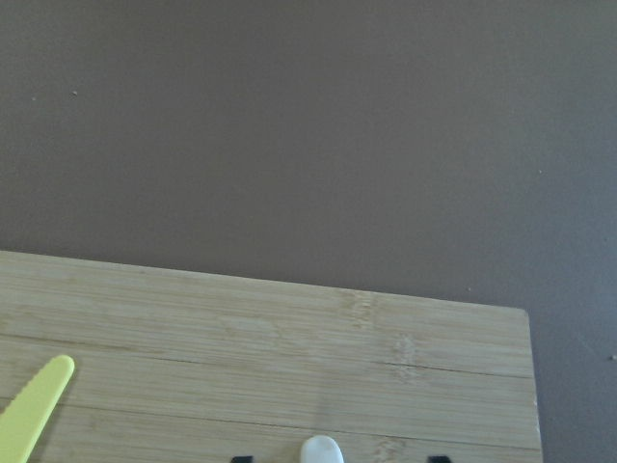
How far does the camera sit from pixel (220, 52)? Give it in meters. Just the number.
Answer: 0.273
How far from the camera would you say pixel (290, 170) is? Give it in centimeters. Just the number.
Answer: 24.7
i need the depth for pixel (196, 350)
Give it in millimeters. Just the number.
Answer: 193
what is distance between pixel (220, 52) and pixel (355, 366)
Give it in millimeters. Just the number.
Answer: 199
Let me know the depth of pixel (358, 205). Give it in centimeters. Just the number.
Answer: 24.3
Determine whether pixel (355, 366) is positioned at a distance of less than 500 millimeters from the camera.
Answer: Yep
